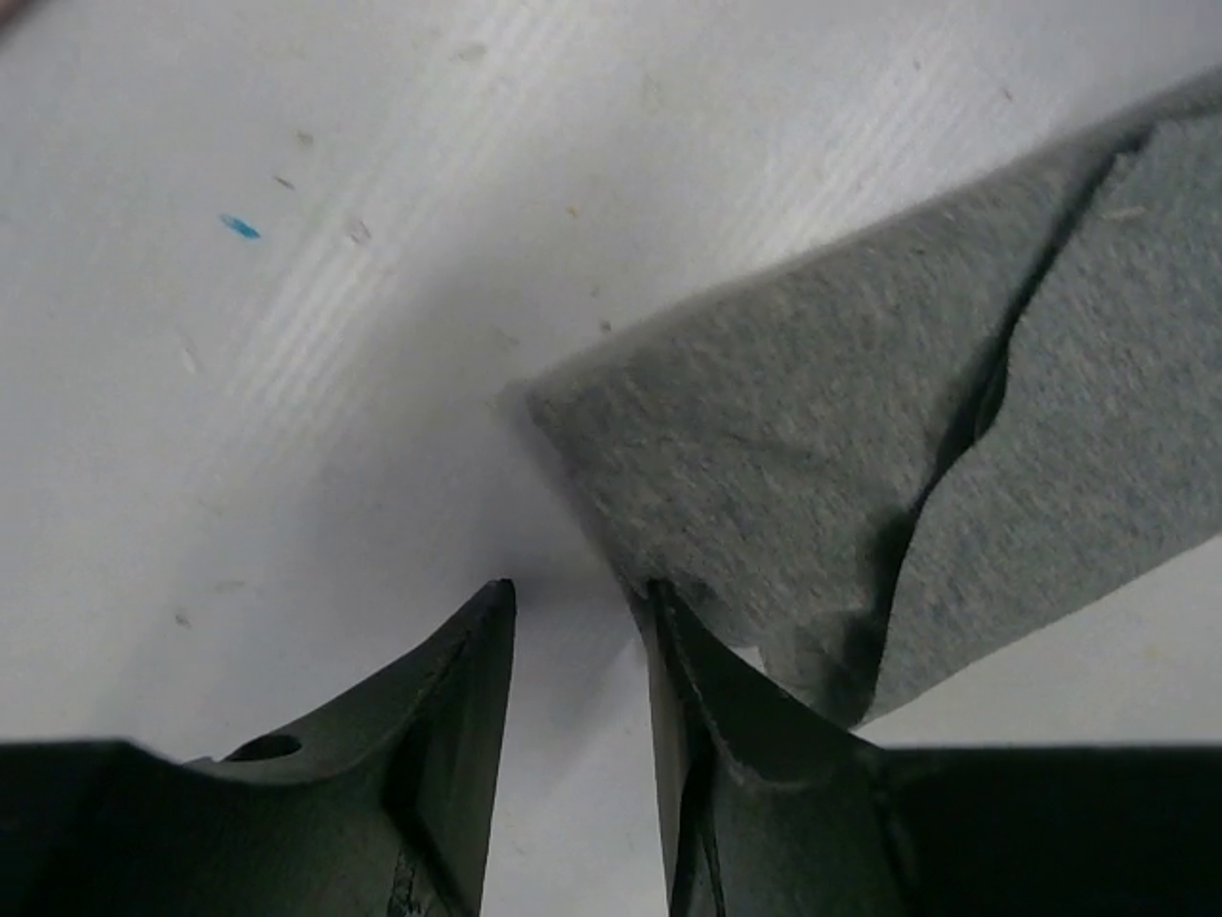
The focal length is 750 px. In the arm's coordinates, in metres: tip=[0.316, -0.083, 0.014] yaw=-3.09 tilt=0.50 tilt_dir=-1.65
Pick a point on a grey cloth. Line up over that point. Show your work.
Grey cloth: pixel (1093, 482)
Going straight down, the gripper lands at: (581, 577)
Offset right in the picture: about 0.109 m
Offset up in the picture: about 0.017 m
Picture right, in the arm's axes = (cos(yaw), sin(yaw)) = (cos(-3.09), sin(-3.09)) = (-0.999, -0.052)
Picture up, in the arm's axes = (-sin(yaw), cos(yaw)) = (0.052, -0.999)
Move = offset right * picture right + offset up * picture up = 0.109 * (-0.999, -0.052) + 0.017 * (0.052, -0.999) = (-0.108, -0.023) m
Target = tip + move = (0.316, -0.083) + (-0.108, -0.023) = (0.208, -0.106) m
Length of the move = sqrt((-0.108)^2 + (-0.023)^2) = 0.110 m
Lined up before moving (within 0.02 m)? 0.110 >= 0.02, so no
